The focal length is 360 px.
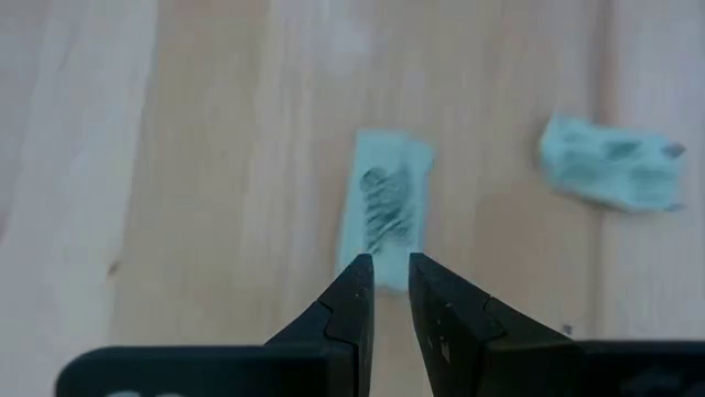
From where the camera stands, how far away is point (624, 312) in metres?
0.138

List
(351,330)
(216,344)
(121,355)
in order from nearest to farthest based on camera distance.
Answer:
(121,355), (351,330), (216,344)

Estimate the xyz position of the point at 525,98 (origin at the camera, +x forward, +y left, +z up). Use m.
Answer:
(0.148, -0.071, 0.043)

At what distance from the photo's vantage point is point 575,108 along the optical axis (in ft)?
0.485

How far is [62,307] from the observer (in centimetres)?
13.5

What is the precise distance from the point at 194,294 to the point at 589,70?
186 millimetres

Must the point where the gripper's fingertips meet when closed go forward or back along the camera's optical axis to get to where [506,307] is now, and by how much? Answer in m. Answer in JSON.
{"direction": "back", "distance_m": 0.039}

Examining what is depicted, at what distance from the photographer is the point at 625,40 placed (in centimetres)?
15.2

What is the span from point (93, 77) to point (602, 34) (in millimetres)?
216

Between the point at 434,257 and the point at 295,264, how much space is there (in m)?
0.054

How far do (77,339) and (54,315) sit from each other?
0.042 feet

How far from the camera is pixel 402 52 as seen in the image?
0.150 meters

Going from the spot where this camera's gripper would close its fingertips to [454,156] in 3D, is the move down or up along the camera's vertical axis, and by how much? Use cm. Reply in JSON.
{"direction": "up", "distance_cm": 3.8}

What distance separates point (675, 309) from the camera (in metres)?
0.139

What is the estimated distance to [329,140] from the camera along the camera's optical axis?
0.145m

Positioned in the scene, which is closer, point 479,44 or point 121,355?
point 121,355

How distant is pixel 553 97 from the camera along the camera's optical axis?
148mm

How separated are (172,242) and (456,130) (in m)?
0.122

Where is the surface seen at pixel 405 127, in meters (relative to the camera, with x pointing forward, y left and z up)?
(0.146, -0.021, 0.031)

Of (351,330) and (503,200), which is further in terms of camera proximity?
(503,200)

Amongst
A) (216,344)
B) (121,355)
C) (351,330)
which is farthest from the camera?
(216,344)

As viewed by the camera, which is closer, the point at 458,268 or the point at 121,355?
the point at 121,355

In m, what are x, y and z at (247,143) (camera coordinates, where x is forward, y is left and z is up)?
(0.144, 0.044, 0.024)

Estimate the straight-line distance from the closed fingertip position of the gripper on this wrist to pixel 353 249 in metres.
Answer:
0.031

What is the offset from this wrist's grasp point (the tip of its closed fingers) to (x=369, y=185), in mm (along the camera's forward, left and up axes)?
(33, 4, 26)

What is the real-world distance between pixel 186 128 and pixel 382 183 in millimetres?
83

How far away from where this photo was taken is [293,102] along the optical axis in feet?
0.480
